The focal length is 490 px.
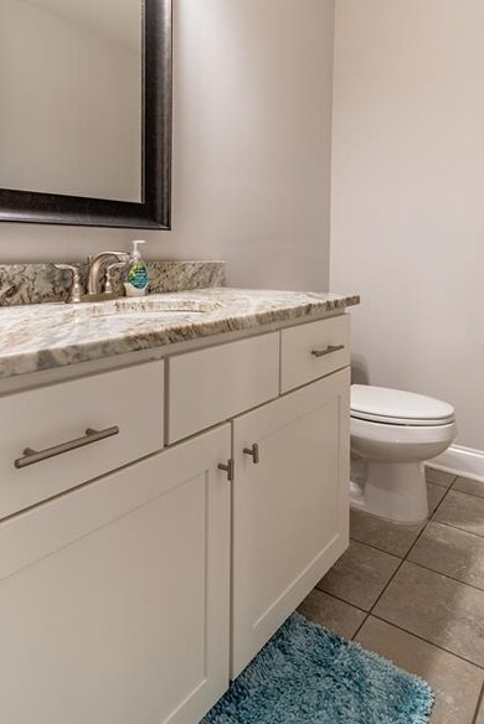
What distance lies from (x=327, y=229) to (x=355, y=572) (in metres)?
1.55

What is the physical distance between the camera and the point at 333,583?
1.62 metres

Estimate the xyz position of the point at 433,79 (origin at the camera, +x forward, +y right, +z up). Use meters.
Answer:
(2.04, 0.89, 1.30)

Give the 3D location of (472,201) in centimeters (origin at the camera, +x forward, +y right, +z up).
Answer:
(207, 102, 72)

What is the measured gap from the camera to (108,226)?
52.2 inches

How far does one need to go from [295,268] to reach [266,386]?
126cm

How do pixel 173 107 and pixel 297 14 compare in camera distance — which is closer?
pixel 173 107

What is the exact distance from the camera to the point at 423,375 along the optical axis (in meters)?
2.35

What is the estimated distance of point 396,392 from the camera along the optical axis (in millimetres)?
2038

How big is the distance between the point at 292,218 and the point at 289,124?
427mm

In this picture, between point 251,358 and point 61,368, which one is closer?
point 61,368

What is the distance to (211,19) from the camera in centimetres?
155

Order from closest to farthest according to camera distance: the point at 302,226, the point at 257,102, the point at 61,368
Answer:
the point at 61,368 < the point at 257,102 < the point at 302,226

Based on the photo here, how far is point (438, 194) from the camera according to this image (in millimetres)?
2144

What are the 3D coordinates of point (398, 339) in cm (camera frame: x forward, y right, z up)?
(239, 76, 13)

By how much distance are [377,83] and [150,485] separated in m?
2.22

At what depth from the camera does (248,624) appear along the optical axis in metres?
1.17

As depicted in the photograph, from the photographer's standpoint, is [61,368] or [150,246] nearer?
[61,368]

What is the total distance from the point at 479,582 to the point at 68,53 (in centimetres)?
194

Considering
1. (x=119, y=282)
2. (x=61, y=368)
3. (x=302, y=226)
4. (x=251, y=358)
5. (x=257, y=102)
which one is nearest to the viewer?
(x=61, y=368)

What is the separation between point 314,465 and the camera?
4.44 feet

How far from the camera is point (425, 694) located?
126 centimetres

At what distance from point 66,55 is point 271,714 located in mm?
1621
